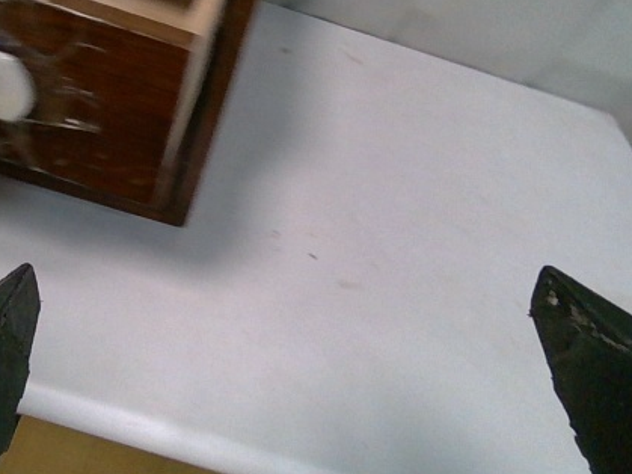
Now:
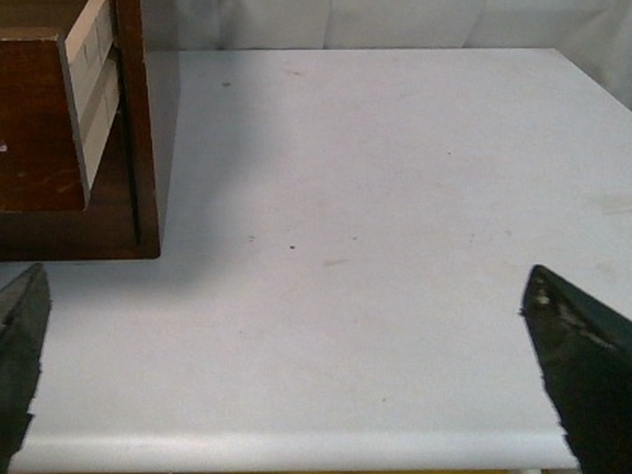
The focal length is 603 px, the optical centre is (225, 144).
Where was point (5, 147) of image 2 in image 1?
[96, 128]
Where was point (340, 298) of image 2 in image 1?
[346, 324]
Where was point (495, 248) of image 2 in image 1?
[503, 315]
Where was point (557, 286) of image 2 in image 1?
on the gripper
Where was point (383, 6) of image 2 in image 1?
[465, 21]
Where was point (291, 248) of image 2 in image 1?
[311, 256]
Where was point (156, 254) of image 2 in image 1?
[179, 222]
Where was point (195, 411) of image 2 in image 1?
[186, 401]
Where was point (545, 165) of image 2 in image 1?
[571, 241]
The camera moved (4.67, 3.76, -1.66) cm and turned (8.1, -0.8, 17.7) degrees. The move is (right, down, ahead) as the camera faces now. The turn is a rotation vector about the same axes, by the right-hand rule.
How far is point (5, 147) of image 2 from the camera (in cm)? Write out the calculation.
In image 1: (96, 128)
Lens distortion: small
With the camera's turn undone = (96, 128) rotated by (-8.1, 0.8, -17.7) degrees = (118, 251)
Disparity in x = 118 - 5 = 113 px
Pixels from centre = 118 - 225 = -107 px
Depth = (focal length * move right - pixels from centre * move ahead) / disparity = (603 * 4.67 - (-107) * (-1.66)) / 113 = (2816.01 - 177.62) / 113 = 2638.39 / 113 = 23.3 cm
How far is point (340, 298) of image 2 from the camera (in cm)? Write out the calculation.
In image 1: (346, 324)
Lens distortion: small
With the camera's turn undone = (346, 324) rotated by (-8.1, 0.8, -17.7) degrees = (426, 371)
Disparity in x = 426 - 340 = 86 px
Pixels from centre = 426 - 225 = 201 px
Depth = (focal length * move right - pixels from centre * move ahead) / disparity = (603 * 4.67 - 201 * (-1.66)) / 86 = (2816.01 - (-333.66)) / 86 = 3149.67 / 86 = 36.6 cm
